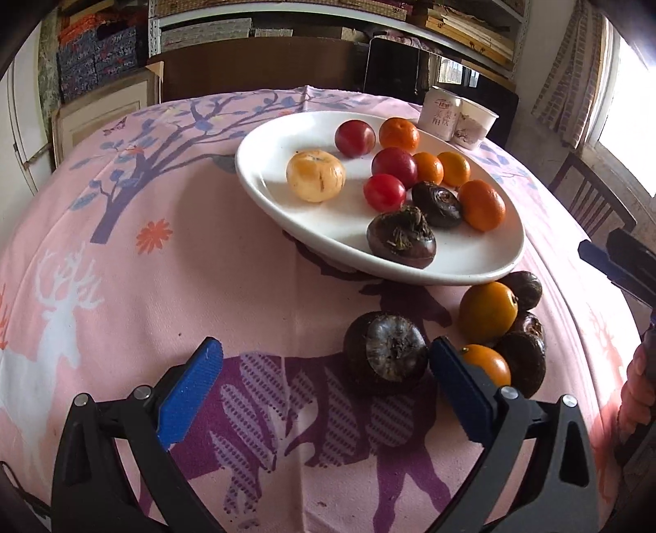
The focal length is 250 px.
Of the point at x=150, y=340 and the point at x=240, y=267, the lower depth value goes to the point at x=150, y=340.
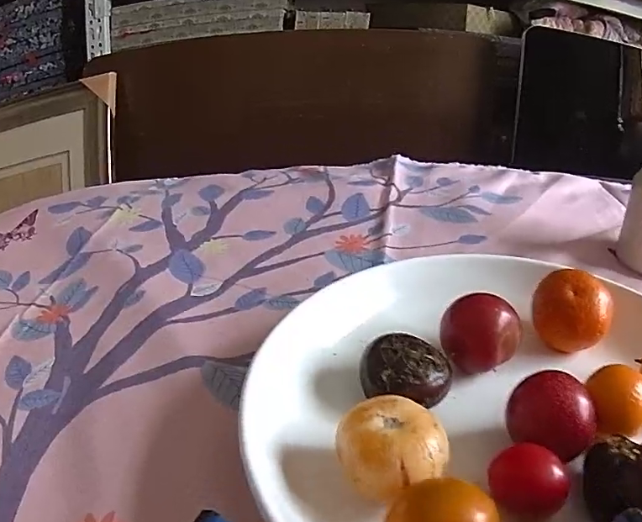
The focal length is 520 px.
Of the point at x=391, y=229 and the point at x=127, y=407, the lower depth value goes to the point at x=127, y=407.
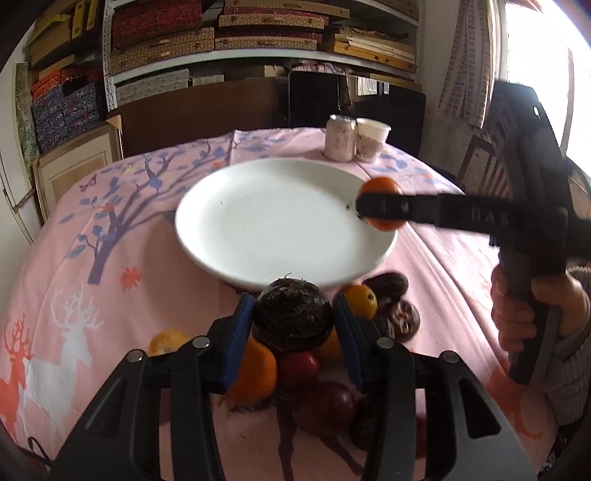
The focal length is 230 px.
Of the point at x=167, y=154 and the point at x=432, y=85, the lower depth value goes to the point at x=167, y=154.
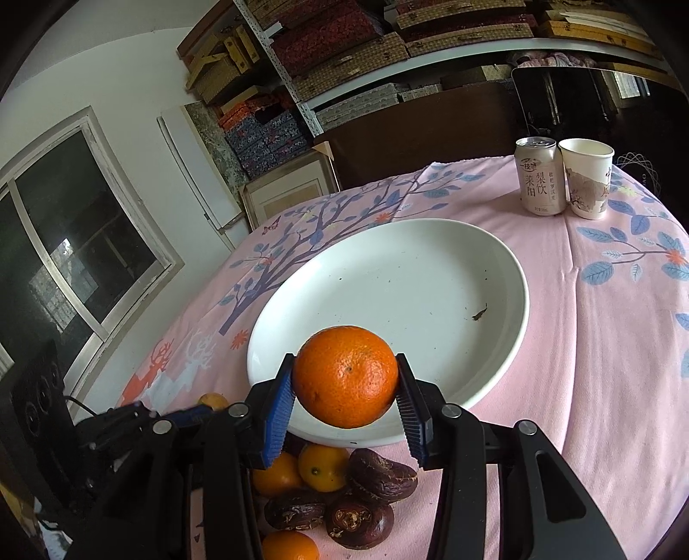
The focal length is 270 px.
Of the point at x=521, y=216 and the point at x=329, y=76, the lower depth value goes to the point at x=521, y=216.
